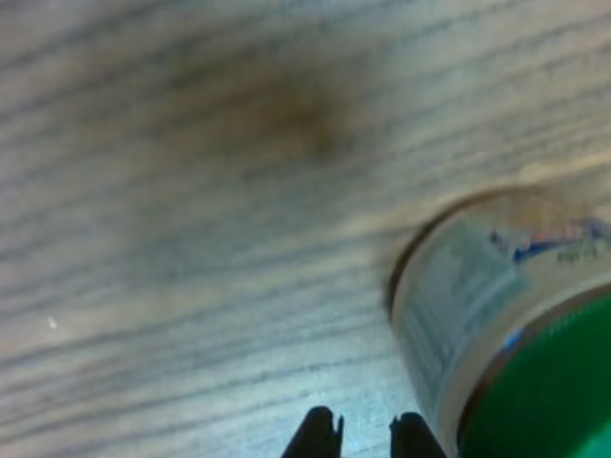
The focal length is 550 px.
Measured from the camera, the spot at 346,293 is 5.9 inches away.
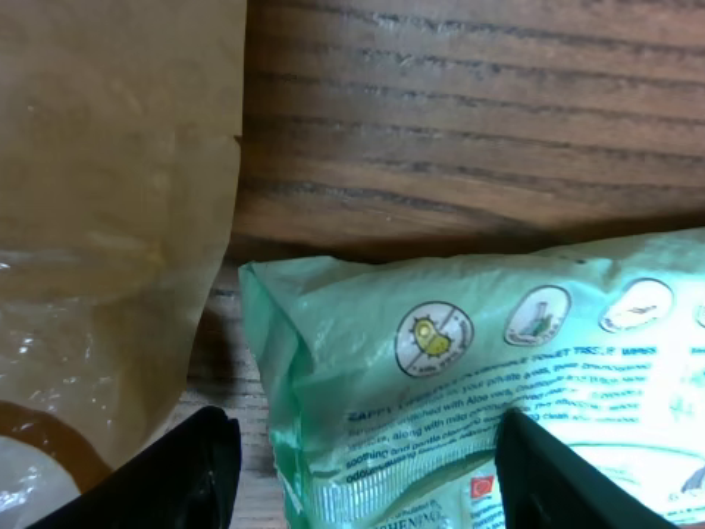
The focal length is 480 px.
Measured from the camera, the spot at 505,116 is 3.4 inches away.
